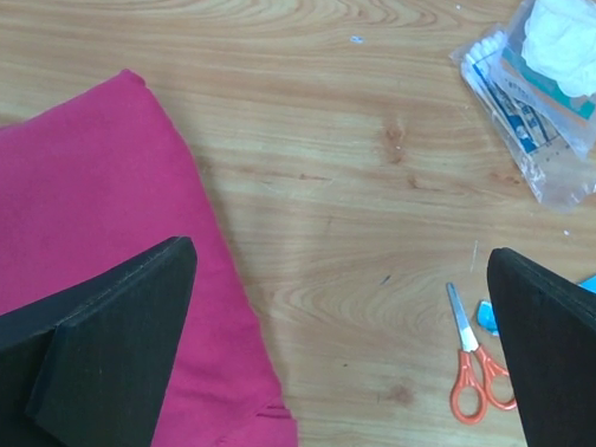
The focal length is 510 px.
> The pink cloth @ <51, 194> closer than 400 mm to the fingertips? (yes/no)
yes
